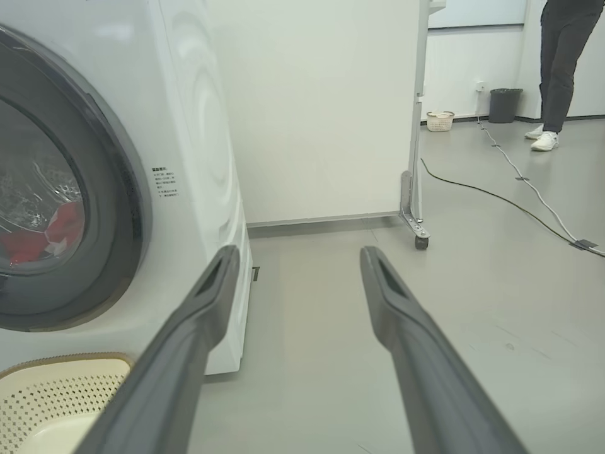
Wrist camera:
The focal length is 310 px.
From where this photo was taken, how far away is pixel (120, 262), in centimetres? roughly 45.0 centimeters
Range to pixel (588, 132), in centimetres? roughly 218.5 centimeters
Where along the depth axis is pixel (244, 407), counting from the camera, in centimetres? roughly 58.7 centimeters
